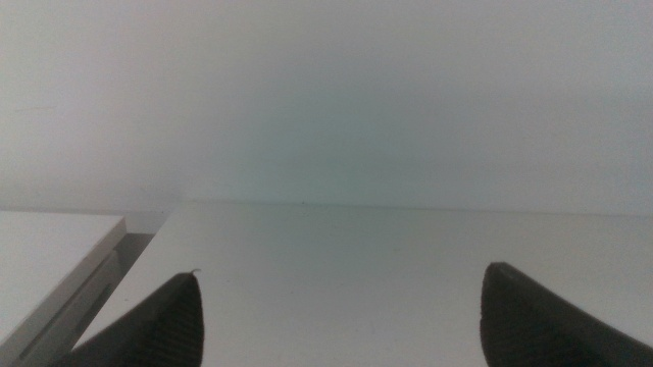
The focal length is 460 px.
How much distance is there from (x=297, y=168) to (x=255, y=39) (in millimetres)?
176

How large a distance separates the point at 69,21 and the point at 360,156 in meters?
0.40

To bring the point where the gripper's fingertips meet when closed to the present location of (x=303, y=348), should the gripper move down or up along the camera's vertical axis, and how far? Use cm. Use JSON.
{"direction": "down", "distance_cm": 10.9}

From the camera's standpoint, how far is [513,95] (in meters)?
0.59

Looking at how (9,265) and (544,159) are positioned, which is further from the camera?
(544,159)

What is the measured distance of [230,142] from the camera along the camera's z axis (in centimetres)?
62.2

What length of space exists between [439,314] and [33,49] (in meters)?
0.58

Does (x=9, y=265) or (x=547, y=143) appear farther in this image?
(x=547, y=143)

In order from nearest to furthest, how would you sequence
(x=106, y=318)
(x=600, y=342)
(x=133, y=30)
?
(x=600, y=342) < (x=106, y=318) < (x=133, y=30)

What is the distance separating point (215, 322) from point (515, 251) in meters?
0.35

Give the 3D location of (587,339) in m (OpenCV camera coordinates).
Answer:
(0.043, 0.026, 0.079)

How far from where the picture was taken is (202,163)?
2.084 ft

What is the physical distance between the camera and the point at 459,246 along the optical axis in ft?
1.85

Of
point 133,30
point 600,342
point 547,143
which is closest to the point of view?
point 600,342

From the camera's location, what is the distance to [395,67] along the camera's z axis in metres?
0.58

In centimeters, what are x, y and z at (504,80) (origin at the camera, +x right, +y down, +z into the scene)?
(21.6, -13.3, 57.9)

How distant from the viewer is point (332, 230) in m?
0.59

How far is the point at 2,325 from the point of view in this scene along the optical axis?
1.337 feet

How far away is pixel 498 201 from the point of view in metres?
0.65

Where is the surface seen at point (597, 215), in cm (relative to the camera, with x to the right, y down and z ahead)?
(37.5, 4.2, 65.4)

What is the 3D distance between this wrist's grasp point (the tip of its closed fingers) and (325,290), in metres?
0.36

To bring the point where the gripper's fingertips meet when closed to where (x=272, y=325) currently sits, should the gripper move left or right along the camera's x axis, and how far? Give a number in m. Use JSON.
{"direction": "left", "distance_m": 0.057}

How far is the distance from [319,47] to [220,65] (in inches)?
4.99

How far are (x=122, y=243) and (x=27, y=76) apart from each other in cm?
24.5

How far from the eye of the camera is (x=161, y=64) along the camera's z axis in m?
0.58

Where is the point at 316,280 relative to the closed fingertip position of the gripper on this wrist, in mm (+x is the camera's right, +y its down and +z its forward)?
(-19, 71, 367)

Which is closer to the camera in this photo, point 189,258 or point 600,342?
point 600,342
